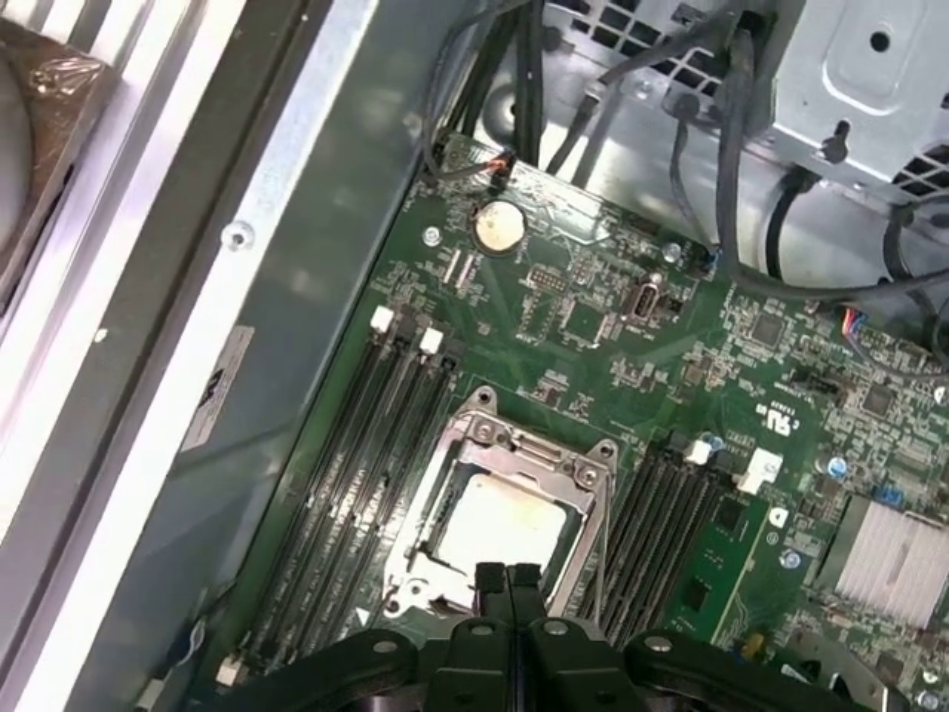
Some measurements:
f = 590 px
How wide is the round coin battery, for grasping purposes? Probably around 0.02 m.
